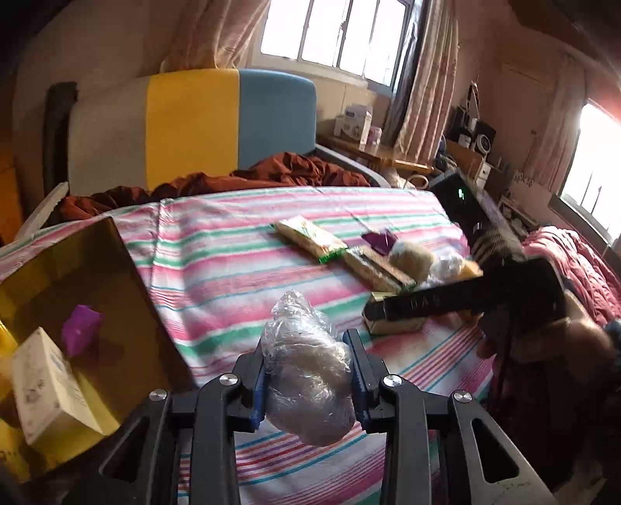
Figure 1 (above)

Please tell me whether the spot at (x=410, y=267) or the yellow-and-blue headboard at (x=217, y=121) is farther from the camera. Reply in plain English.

In terms of distance to the camera, between the spot at (x=410, y=267) and the yellow-and-blue headboard at (x=217, y=121) the larger belongs to the yellow-and-blue headboard at (x=217, y=121).

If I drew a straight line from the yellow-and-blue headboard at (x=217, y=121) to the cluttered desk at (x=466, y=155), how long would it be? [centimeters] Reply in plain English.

The yellow-and-blue headboard at (x=217, y=121) and the cluttered desk at (x=466, y=155) sit about 209.7 centimetres from each other.

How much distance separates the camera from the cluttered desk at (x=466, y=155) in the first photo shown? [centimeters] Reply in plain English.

The distance from the camera to the cluttered desk at (x=466, y=155) in the first photo shown is 166.6 centimetres.

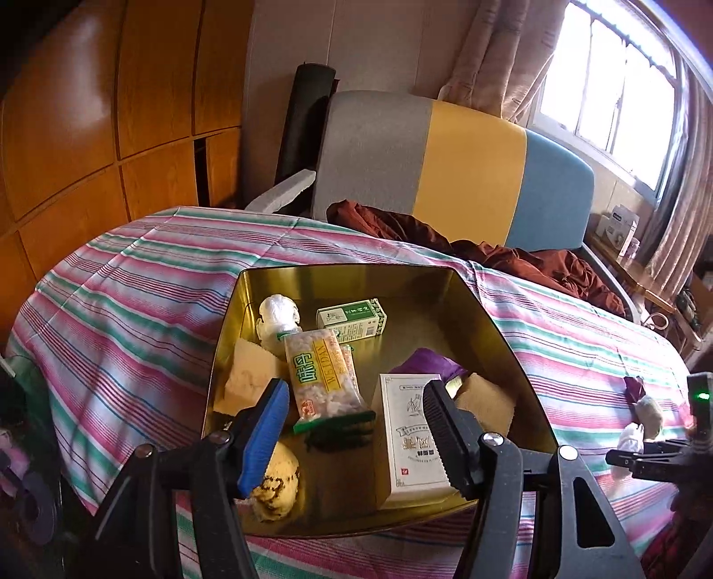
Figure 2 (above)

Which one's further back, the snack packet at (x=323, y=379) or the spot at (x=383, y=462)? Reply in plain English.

Checking the snack packet at (x=323, y=379) against the spot at (x=383, y=462), the farther from the camera turns out to be the snack packet at (x=323, y=379).

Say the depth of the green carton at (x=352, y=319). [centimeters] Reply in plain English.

The depth of the green carton at (x=352, y=319) is 28.9 centimetres.

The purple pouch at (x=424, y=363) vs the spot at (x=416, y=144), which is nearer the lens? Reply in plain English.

Of the purple pouch at (x=424, y=363) and the spot at (x=416, y=144), the one in front from the camera's view is the purple pouch at (x=424, y=363).

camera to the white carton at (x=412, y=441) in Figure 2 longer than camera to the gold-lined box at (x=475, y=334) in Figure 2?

No

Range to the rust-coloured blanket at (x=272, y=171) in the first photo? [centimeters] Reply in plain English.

The range from the camera to the rust-coloured blanket at (x=272, y=171) in the first photo is 61.0 centimetres.

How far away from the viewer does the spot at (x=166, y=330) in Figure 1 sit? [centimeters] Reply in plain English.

The distance between the camera and the spot at (x=166, y=330) in Figure 1 comes out to 19.4 centimetres.

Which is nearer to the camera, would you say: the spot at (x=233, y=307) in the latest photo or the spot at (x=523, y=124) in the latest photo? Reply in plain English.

Comparing how far the spot at (x=233, y=307) in the latest photo and the spot at (x=523, y=124) in the latest photo are from the camera, the nearer is the spot at (x=233, y=307) in the latest photo.

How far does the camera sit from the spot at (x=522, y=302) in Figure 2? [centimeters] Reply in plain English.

The distance from the camera to the spot at (x=522, y=302) in Figure 2 is 40.4 centimetres.

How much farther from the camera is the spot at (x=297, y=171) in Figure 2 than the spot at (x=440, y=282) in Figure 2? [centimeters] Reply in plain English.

Relative to the camera, the spot at (x=297, y=171) in Figure 2 is deeper than the spot at (x=440, y=282) in Figure 2 by 62.9 centimetres.

